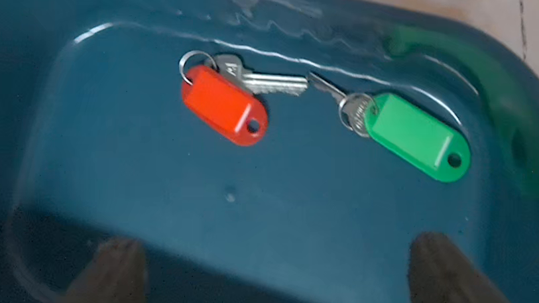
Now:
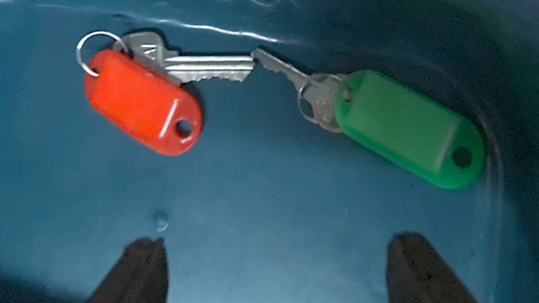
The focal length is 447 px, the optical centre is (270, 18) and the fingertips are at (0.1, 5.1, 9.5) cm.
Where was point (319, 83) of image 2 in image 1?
[354, 100]
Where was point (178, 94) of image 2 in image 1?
[251, 101]
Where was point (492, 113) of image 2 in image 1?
[475, 130]
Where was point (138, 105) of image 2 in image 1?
[221, 107]
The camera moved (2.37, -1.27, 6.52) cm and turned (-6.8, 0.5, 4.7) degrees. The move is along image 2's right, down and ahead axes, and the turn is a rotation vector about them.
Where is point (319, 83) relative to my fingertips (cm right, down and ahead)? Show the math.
Match in image 1: (354, 100)
Lens distortion: small
Without the rotation = (354, 100) rotated by (6.8, -0.5, -4.7) degrees = (353, 39)
Shift in y = 39 - 83 = -44 px
Pixels from centre = 39 - 18 = 21 px
Depth = (focal length * move down - pixels from centre * move ahead) / shift = (447 * (-1.27) - 21 * 6.52) / (-44) = (-567.69 - 136.92) / (-44) = -704.61 / (-44) = 16.0 cm
Right of the camera = (x - centre x) * depth / focal length = (319 - 270) * 16.0 / 447 = 1.8 cm
Down from the camera = (y - centre y) * depth / focal length = (83 - 18) * 16.0 / 447 = 2.3 cm
From the fingertips = (right, down, depth) - fingertips = (1.8, 2.3, 16.0) - (0.1, 5.1, 9.5) = (1.7, -2.8, 6.5) cm
Would closing now pinch that exact spot? no
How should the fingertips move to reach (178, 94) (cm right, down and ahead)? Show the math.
Match in image 1: (251, 101)
Lens distortion: small
Without the rotation = (251, 101) rotated by (6.8, -0.5, -4.7) degrees = (252, 49)
Shift in x = 252 - 178 = 74 px
Pixels from centre = 252 - 270 = -18 px
Depth = (focal length * move right - pixels from centre * move ahead) / shift = (447 * 2.37 - (-18) * 6.52) / 74 = (1059.39 - (-117.36)) / 74 = 1176.75 / 74 = 15.9 cm
Right of the camera: about -3.3 cm
Down from the camera: about 2.5 cm
From the fingertips = (right, down, depth) - fingertips = (-3.3, 2.5, 15.9) - (0.1, 5.1, 9.5) = (-3.4, -2.6, 6.4) cm
Would closing now pinch that exact spot? no
